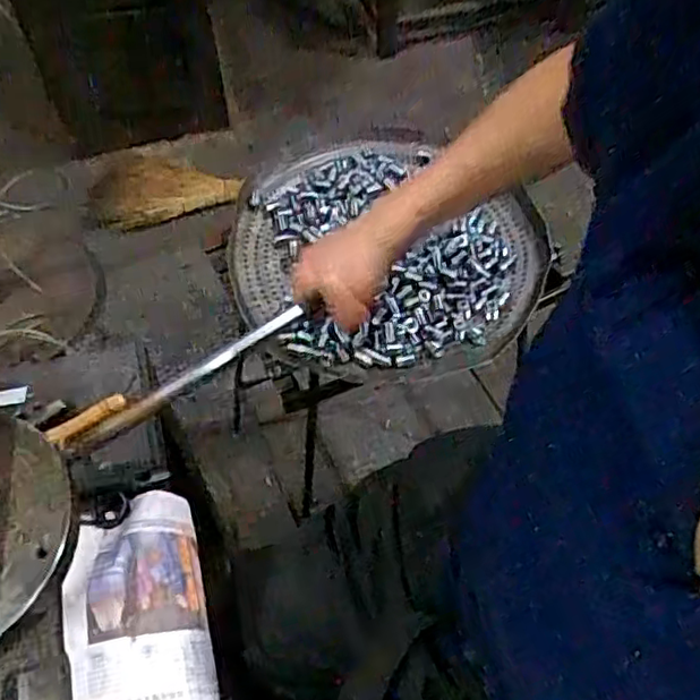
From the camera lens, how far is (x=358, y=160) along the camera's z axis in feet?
3.094

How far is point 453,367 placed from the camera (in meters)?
0.768

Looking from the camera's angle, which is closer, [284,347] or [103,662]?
[103,662]

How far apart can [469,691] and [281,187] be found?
0.633 meters

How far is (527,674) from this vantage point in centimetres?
53.8

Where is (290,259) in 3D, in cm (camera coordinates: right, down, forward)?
(-7.3, -11.1, 86.2)

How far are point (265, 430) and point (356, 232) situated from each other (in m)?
0.315

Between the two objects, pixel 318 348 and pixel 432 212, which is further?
pixel 318 348

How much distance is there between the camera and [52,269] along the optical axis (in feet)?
5.691

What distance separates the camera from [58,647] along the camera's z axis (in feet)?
1.499

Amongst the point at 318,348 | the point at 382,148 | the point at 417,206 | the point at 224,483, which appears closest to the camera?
the point at 417,206

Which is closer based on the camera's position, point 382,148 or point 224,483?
point 382,148

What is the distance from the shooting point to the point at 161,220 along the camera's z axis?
186.3cm

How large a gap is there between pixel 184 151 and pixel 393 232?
153.0 cm

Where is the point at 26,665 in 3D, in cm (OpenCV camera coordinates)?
(-21.0, 20.5, 45.6)

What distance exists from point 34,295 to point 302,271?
123.6 centimetres

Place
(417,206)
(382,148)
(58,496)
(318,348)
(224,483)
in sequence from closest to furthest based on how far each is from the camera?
1. (58,496)
2. (417,206)
3. (318,348)
4. (382,148)
5. (224,483)

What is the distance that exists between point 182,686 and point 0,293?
4.348 ft

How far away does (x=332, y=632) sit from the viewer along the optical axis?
58.1 centimetres

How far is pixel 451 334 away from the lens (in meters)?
0.799

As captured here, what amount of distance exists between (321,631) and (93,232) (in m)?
1.481

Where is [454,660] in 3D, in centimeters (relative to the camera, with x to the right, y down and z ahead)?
(8.2, 24.3, 54.8)

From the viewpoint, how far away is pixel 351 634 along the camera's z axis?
0.572 m
